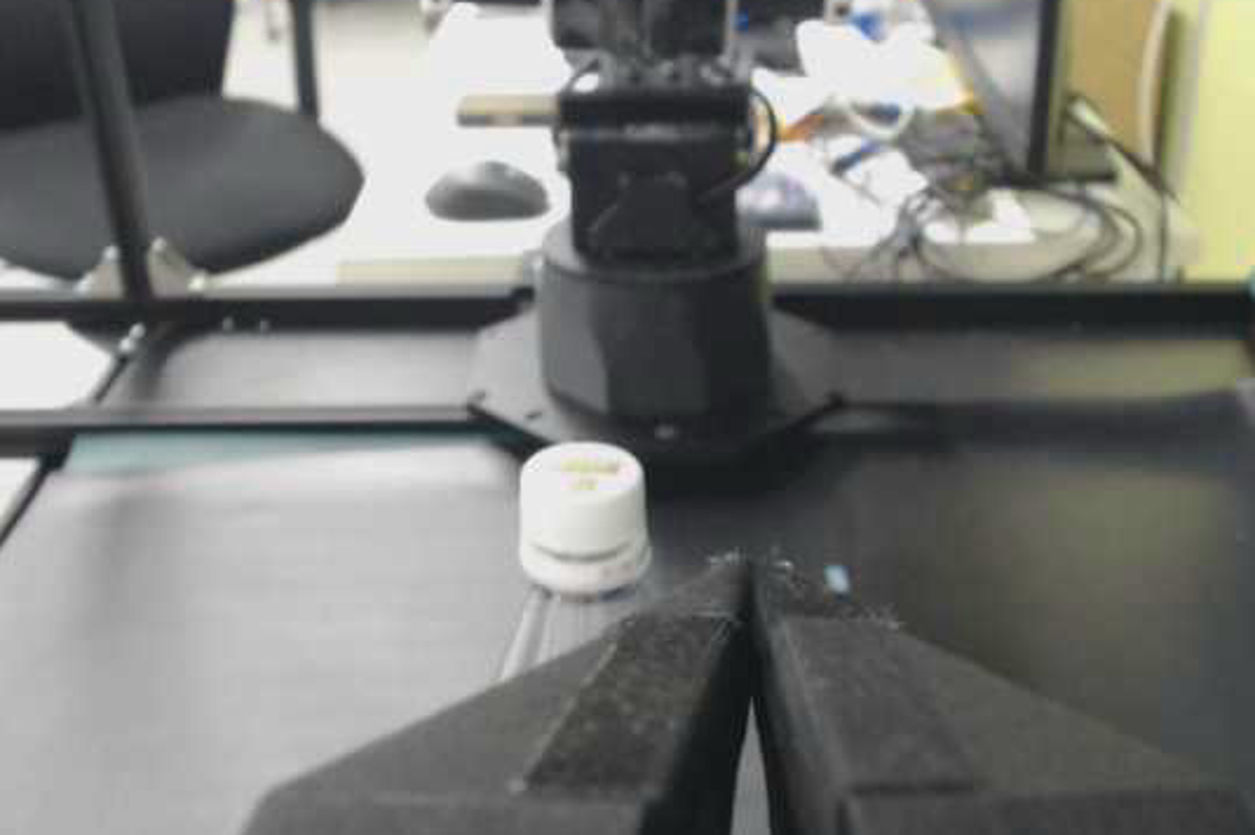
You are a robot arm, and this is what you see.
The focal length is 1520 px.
> width check, the white bottle cap vs 0.01 meters: is it wider
Write 1 for yes and 0 for no.
1
> Tell me how far into the scene the white bottle cap sits, measured from the camera. Give it in meters. Just the number.
0.369
